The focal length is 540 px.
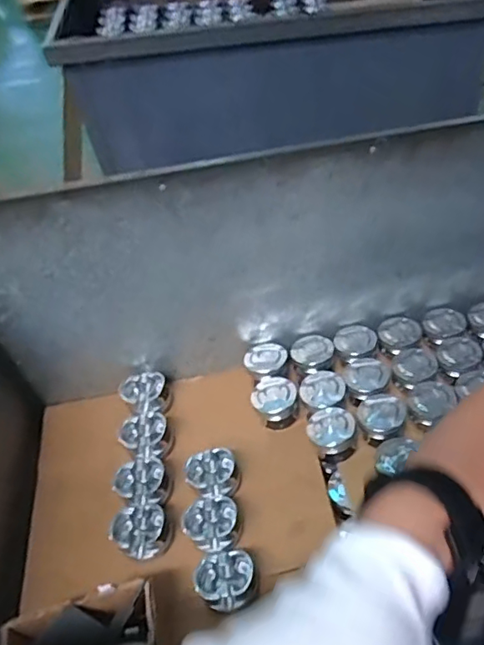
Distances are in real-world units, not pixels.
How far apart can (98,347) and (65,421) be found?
0.166 m

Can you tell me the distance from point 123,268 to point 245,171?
257mm

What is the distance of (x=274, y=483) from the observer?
2.894 ft

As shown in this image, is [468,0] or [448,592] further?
[468,0]

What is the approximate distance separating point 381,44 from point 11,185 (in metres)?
1.473

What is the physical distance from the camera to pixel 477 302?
106.7cm

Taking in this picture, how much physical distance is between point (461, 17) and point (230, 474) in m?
1.237

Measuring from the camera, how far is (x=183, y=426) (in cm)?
101.9

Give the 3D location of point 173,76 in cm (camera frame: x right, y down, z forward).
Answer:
(-14.4, -57.7, 152.9)

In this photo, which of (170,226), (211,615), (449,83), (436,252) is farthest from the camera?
(449,83)

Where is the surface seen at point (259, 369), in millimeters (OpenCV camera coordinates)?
(40, 97, 1045)

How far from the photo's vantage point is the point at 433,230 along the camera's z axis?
1000mm

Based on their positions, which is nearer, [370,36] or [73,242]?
[73,242]

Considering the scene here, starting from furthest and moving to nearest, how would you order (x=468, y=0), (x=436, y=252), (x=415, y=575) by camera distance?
1. (x=468, y=0)
2. (x=436, y=252)
3. (x=415, y=575)

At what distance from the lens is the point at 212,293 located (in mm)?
1017

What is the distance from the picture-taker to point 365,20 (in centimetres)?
141.8

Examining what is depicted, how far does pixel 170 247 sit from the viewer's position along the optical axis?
949 mm

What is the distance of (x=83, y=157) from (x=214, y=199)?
0.778 m

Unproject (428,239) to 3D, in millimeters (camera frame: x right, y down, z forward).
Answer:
(351, -147, 1010)

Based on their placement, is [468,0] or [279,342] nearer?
[279,342]

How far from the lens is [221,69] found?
153.1cm

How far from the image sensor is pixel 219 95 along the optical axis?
1595 millimetres

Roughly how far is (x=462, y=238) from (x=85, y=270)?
666mm
